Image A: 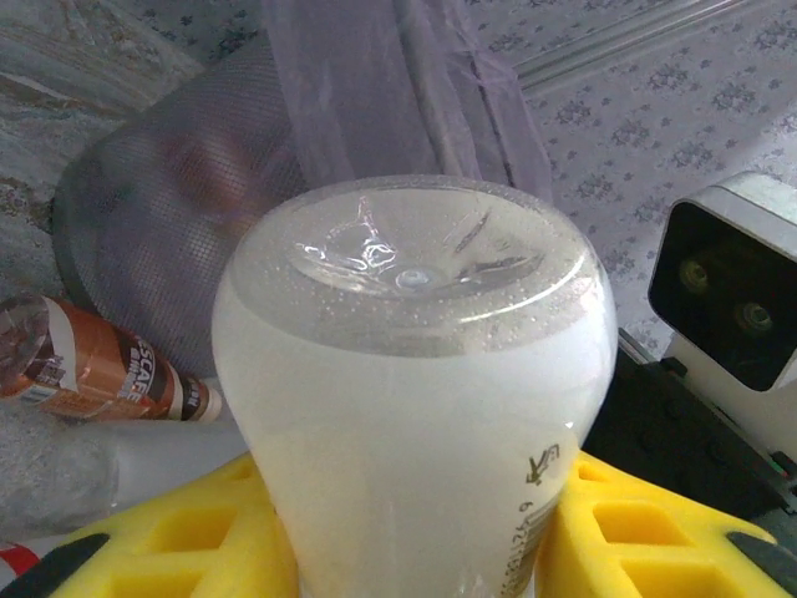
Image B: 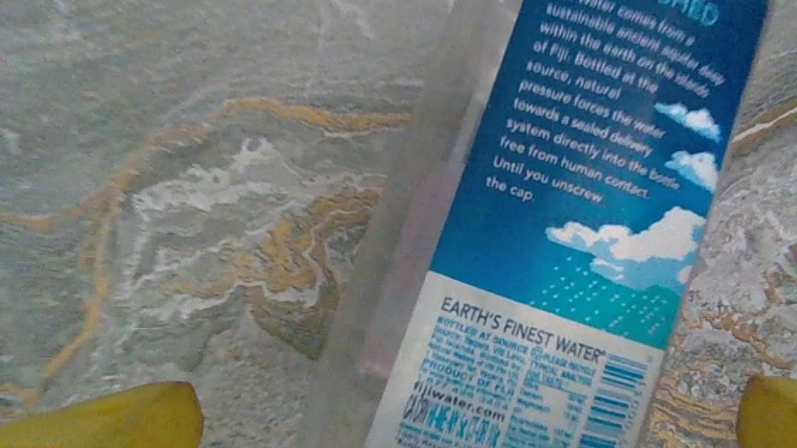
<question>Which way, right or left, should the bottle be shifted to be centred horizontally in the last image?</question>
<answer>Left</answer>
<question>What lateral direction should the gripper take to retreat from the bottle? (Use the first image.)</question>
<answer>Right</answer>
